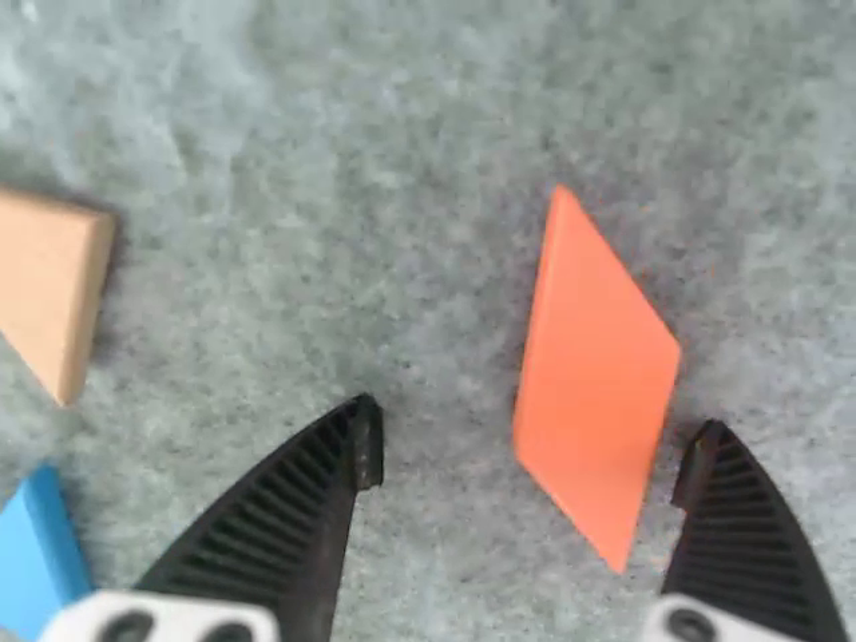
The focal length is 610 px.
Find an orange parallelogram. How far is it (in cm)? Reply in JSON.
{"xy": [595, 376], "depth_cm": 11.3}
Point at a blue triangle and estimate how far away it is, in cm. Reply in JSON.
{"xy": [27, 549], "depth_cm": 12.5}
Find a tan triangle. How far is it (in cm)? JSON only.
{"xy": [54, 286], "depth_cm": 10.8}
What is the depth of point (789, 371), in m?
0.114
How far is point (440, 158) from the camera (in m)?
0.103
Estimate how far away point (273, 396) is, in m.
0.121
